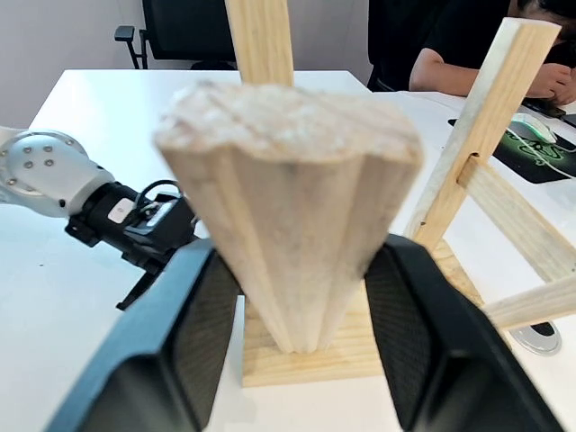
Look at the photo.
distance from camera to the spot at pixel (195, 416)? 6.3 cm
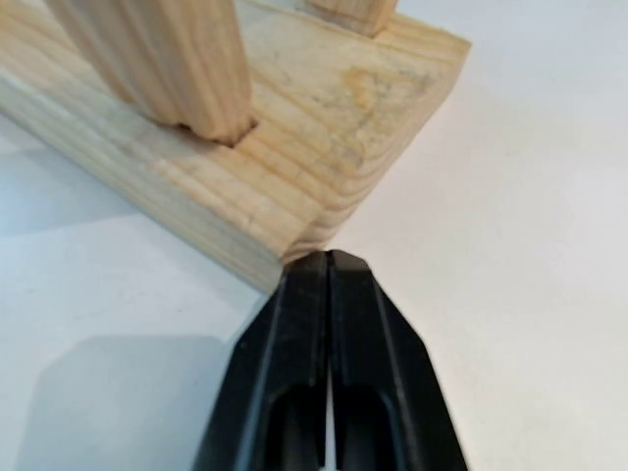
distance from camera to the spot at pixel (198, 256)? 10.0 cm
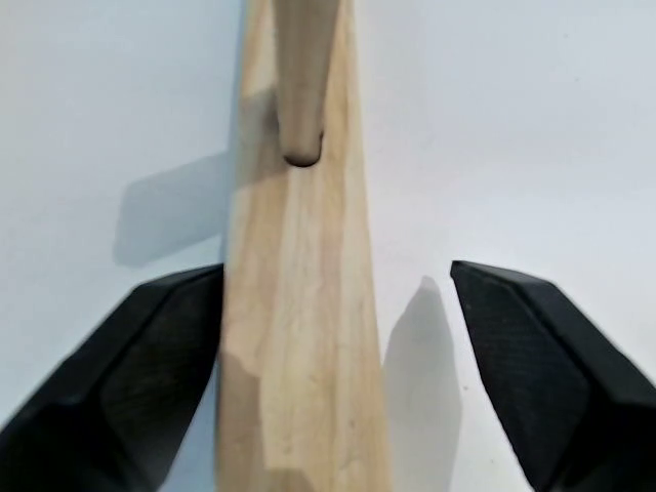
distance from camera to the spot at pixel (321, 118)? 7.6 cm
